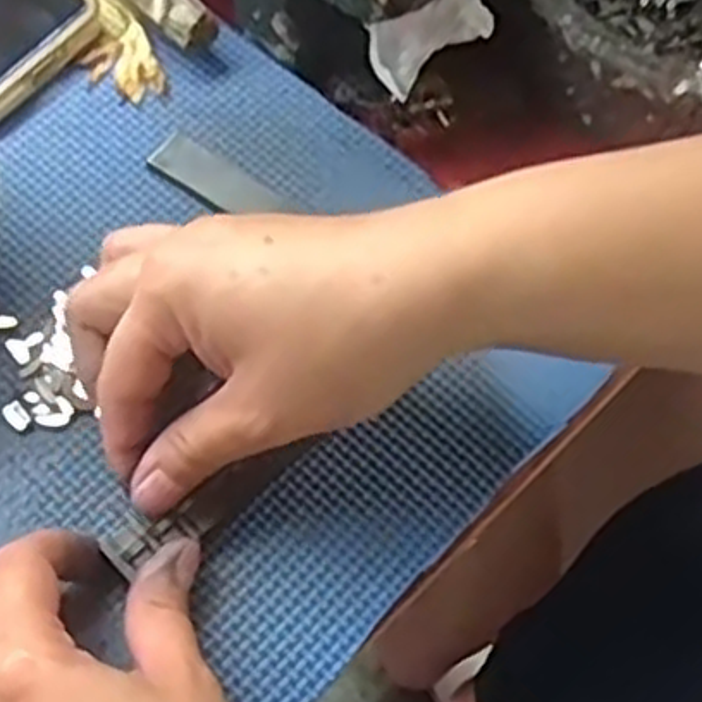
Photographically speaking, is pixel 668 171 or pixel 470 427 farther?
pixel 470 427

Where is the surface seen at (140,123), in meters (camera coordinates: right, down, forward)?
(-0.082, -0.086, 0.416)

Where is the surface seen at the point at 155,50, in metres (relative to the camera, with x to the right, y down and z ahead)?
(-0.078, -0.115, 0.428)

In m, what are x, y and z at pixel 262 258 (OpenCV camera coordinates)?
(-0.024, -0.024, 0.286)

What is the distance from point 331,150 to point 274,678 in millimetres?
207

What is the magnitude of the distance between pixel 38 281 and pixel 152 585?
129 millimetres

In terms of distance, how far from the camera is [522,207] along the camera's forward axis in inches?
11.49

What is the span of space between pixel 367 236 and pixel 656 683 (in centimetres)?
43.3

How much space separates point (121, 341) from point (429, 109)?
0.175 meters

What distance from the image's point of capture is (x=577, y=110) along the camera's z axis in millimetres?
442

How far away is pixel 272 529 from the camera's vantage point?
33.8 cm

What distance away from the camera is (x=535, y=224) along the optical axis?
0.936 ft

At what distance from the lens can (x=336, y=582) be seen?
1.095ft

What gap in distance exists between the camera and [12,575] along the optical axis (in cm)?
27.0

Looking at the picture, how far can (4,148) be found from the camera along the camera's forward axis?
40.6 centimetres

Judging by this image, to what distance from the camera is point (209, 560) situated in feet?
1.073

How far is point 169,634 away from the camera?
0.945ft

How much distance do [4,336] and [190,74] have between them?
0.444 ft

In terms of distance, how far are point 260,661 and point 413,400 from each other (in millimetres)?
106
